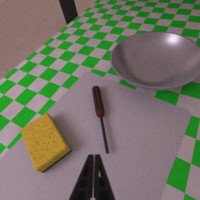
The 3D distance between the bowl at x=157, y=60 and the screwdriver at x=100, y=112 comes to 20.3 centimetres.
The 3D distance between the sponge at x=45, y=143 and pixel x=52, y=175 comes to 5.3 centimetres.
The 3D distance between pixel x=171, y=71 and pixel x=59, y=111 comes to 26.6 centimetres.
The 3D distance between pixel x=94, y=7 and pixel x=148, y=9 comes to 23.6 centimetres.
